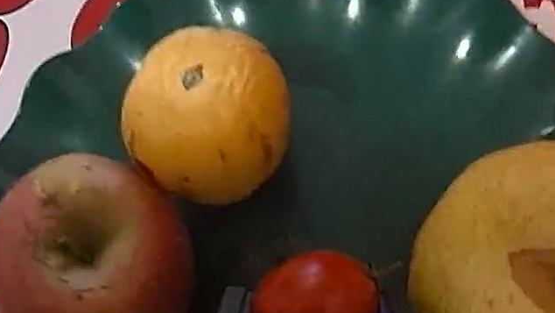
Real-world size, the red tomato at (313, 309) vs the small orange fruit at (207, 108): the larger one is the small orange fruit.
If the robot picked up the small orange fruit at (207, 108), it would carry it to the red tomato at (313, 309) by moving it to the right in the frame.
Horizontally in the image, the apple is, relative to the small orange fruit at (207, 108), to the left.
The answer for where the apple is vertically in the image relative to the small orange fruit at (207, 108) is down.
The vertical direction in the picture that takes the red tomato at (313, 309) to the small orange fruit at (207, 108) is up.
